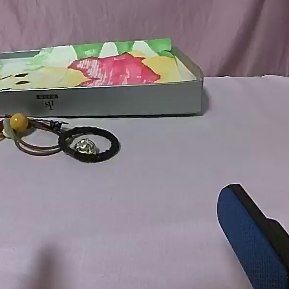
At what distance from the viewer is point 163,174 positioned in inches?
8.91

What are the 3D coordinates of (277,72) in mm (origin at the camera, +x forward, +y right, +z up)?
(1188, 597, 290)

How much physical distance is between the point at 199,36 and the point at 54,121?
949 mm

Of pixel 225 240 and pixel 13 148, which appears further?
pixel 13 148

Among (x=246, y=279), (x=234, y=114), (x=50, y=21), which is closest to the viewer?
(x=246, y=279)

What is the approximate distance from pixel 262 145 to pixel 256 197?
7.8cm

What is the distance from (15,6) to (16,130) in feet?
3.108

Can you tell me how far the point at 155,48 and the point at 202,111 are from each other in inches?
8.79

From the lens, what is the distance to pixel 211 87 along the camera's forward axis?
0.402m

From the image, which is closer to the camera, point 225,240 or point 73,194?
point 225,240

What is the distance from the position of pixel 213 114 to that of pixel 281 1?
104.6 cm

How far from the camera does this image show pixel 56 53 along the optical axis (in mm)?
502

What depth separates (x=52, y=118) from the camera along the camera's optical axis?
307 millimetres

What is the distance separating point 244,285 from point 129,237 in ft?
0.240

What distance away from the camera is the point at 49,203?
7.62 inches

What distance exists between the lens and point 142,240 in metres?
0.169

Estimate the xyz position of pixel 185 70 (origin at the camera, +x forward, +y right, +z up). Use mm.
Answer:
(407, 60, 102)

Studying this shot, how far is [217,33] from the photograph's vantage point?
1.081 meters

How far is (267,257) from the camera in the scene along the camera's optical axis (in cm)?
8.0

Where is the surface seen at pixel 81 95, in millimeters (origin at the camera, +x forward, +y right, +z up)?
(292, -63, 50)

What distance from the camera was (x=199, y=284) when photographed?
0.141 metres

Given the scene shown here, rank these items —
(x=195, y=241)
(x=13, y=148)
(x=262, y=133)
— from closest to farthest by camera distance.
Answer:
(x=195, y=241) → (x=13, y=148) → (x=262, y=133)
